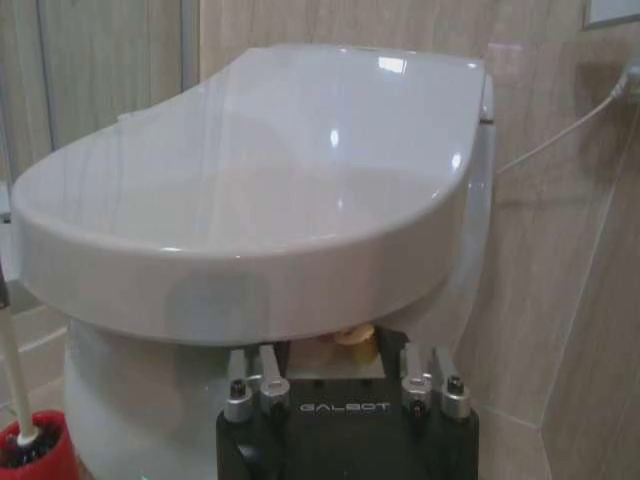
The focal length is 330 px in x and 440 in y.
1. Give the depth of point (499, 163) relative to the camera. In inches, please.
~27.2 in.
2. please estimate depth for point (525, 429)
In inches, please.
~27.6 in.
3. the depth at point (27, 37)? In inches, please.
~24.3 in.
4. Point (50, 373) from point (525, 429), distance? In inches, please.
~40.5 in.
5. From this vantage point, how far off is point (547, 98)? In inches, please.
~25.3 in.
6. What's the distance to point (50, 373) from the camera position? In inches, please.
~26.7 in.
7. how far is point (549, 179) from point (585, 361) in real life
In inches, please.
~11.2 in.
